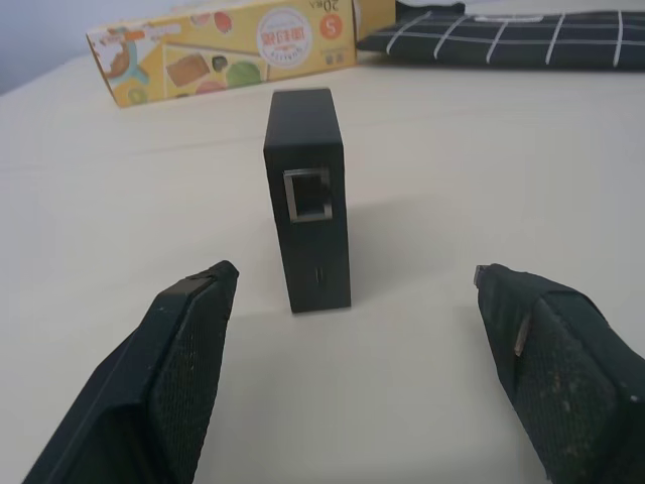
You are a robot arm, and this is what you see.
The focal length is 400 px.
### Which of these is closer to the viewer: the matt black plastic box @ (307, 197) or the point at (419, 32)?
the matt black plastic box @ (307, 197)

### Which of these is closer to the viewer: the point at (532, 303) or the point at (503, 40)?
the point at (532, 303)

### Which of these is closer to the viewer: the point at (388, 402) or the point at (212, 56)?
the point at (388, 402)

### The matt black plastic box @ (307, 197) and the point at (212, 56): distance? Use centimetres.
28.5 cm

